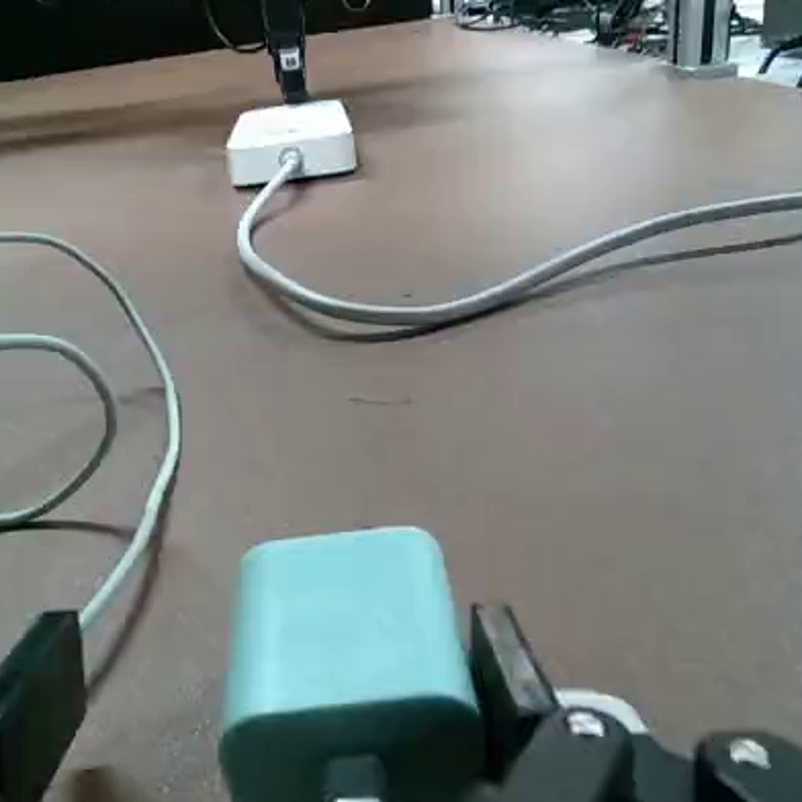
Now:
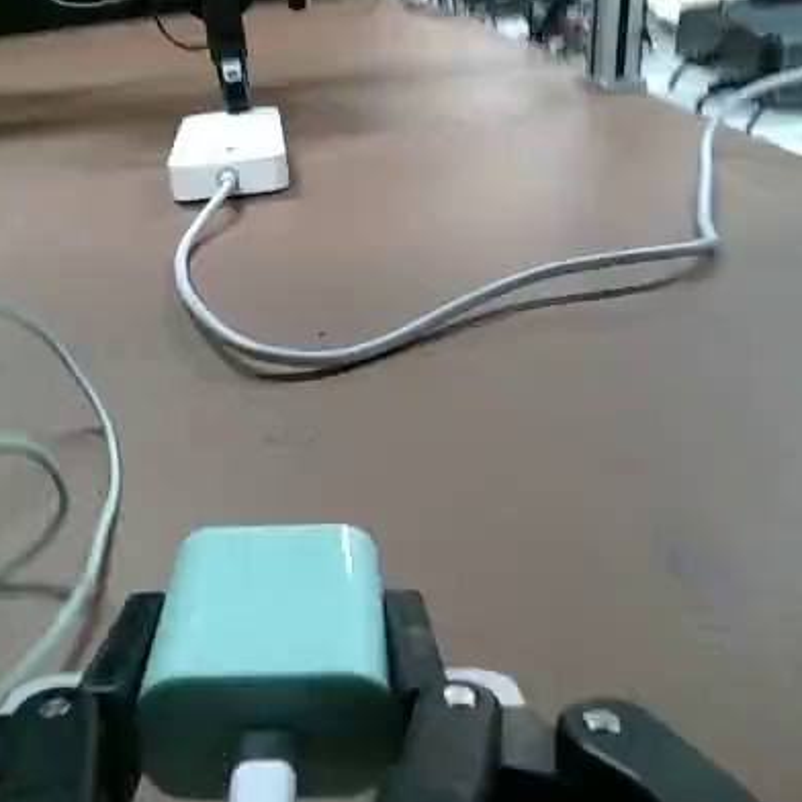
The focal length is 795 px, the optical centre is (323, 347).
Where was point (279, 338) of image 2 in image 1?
[360, 298]
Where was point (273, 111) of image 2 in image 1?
[335, 102]
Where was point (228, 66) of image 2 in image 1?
[286, 54]
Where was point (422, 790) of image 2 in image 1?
on the gripper
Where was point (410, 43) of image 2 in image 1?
[471, 52]
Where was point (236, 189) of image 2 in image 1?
[299, 170]
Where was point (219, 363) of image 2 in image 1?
[291, 326]
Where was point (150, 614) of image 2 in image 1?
on the gripper
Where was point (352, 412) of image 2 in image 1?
[452, 369]
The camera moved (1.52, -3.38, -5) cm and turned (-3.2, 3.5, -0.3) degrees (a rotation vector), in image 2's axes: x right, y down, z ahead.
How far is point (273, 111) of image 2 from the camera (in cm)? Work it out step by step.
In image 1: (335, 102)
Lens distortion: small
With the camera's turn undone = (335, 102) rotated by (3.2, -3.5, 0.3) degrees = (288, 52)
Disparity in y = 52 - 111 = -59 px
Pixels from centre = 52 - 347 = -295 px
Depth = (focal length * move down - pixels from centre * move ahead) / disparity = (795 * (-3.38) - (-295) * (-5)) / (-59) = (-2687.1 - 1475) / (-59) = -4162.1 / (-59) = 70.5 cm
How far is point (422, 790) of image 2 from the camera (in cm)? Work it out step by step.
In image 1: it moves with the camera, so can't triangulate
Estimated depth ~ 8.2 cm
